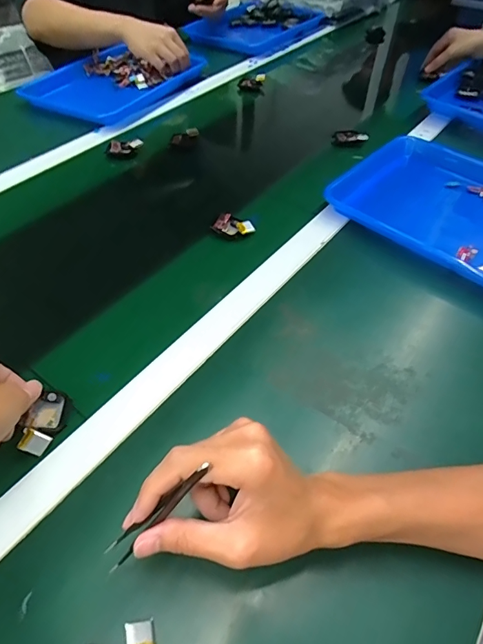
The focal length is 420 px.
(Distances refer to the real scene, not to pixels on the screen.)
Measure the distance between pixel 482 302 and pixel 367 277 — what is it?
13.7 cm

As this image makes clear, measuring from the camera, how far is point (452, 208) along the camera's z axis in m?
0.621

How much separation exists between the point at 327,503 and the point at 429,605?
3.99 inches

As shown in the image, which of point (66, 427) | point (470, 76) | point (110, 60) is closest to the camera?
point (66, 427)

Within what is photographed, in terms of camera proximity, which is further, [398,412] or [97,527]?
[398,412]

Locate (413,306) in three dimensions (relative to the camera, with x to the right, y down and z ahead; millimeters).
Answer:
(208, -19, 507)

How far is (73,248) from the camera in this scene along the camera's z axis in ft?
4.529

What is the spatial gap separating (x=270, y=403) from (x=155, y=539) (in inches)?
6.71

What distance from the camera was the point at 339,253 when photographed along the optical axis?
55.0 centimetres

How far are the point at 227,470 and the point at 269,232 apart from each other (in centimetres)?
38.7

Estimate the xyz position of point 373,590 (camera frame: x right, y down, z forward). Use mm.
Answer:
(95, 193, 302)

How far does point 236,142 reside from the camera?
8.153ft

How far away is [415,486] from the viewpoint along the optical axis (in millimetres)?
306

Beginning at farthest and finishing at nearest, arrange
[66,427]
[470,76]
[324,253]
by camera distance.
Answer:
1. [470,76]
2. [324,253]
3. [66,427]

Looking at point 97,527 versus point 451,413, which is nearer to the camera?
point 97,527

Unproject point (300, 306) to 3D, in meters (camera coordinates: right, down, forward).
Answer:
(0.068, -0.018, 0.481)

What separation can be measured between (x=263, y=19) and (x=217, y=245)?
2.962 feet

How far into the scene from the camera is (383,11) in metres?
1.266

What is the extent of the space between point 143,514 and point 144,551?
23mm

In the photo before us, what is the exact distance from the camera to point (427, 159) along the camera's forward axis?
2.186 feet

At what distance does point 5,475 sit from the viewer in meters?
0.349

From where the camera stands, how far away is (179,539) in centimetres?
26.3

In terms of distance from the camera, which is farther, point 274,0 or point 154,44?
point 274,0
